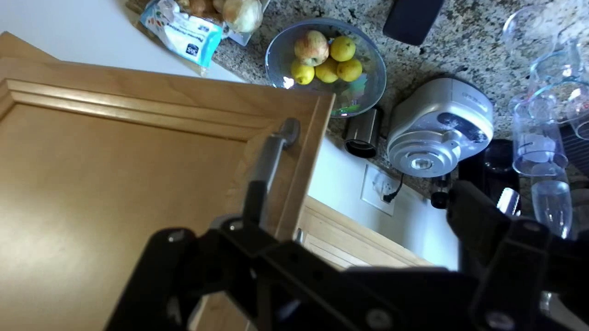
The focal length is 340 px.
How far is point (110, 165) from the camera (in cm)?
22.4
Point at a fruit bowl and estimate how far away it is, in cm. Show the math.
Location: (359, 93)
Edge pixels: (275, 36), (383, 92)
Span in pixels = √((383 - 275)² + (92 - 36)²) = 122 px
Actual span ≈ 29.3 cm
Depth = focal length · actual span / span in pixels = 340 · 29.3 / 122 = 81.7 cm
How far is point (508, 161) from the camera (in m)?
1.008
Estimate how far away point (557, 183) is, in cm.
98.4
